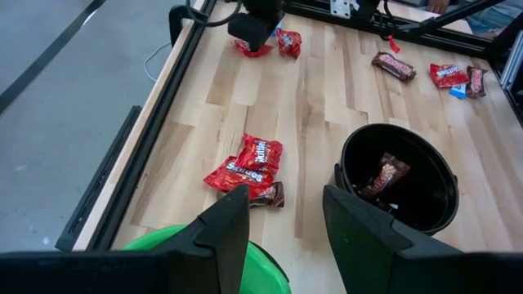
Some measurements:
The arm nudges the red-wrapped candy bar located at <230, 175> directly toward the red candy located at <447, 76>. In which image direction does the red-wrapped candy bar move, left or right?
right
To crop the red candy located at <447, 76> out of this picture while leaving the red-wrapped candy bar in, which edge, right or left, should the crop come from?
right
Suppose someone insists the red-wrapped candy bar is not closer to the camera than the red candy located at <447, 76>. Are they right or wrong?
wrong
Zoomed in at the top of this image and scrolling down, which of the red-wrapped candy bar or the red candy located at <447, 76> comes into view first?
the red candy
